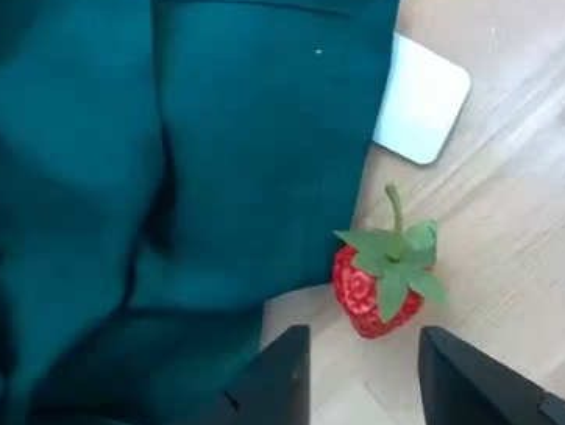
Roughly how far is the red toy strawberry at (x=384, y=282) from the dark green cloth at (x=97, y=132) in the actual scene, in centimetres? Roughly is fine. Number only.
10
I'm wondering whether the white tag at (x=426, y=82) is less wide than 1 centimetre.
no
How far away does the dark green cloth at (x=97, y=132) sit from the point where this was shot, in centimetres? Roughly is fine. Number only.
16
